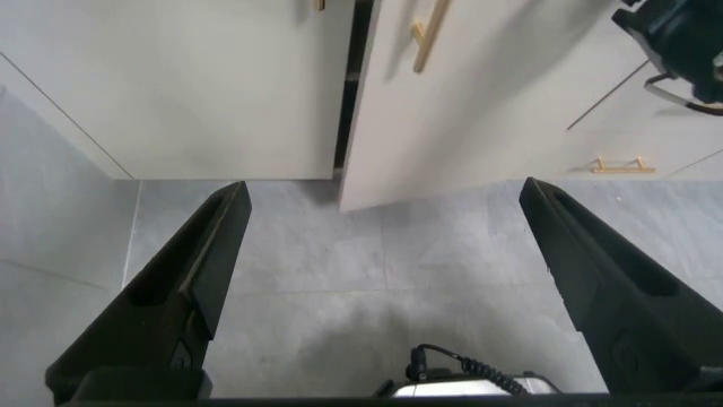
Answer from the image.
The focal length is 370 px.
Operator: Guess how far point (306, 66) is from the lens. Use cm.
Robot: 46.1 cm
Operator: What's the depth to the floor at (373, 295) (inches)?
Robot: 32.6 in
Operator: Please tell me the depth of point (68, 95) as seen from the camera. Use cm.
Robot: 48.4 cm
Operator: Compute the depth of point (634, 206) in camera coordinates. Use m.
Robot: 0.989 m
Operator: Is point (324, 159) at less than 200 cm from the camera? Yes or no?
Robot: Yes
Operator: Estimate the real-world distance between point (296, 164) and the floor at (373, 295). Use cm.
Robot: 34.3 cm
